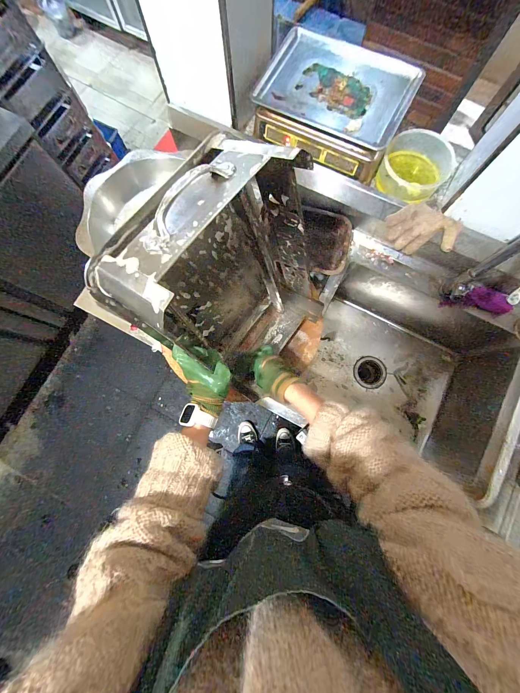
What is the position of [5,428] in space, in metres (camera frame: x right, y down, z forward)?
(-1.259, 0.404, 1.301)

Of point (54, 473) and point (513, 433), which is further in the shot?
point (54, 473)

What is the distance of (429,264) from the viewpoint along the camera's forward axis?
2.305ft

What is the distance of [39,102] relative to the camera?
94.2cm

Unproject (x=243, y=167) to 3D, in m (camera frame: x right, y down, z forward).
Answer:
(-0.019, -0.208, 0.305)

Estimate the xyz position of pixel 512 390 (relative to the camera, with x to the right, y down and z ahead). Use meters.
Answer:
(0.630, 0.110, 0.655)

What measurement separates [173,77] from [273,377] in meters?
0.789

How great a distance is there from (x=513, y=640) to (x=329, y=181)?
0.789 metres

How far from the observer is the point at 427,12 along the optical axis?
3.441 ft

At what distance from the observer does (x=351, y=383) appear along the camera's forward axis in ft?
2.941

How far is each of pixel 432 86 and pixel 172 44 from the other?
1206 millimetres

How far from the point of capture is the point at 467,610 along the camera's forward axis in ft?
0.616

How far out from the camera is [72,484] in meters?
1.470

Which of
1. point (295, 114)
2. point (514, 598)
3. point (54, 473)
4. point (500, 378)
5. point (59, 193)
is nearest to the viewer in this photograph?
point (514, 598)

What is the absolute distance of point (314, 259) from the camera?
72.3 centimetres

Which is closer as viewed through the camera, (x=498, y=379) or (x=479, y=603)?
(x=479, y=603)

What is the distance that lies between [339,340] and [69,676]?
2.936 ft

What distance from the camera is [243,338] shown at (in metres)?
0.658

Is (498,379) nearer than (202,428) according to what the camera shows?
No

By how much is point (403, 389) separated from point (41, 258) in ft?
4.933

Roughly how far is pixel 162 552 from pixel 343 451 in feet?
0.873

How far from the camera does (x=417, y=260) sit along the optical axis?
716mm

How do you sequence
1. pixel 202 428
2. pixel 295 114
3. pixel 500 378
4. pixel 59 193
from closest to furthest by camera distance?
pixel 202 428 < pixel 295 114 < pixel 500 378 < pixel 59 193
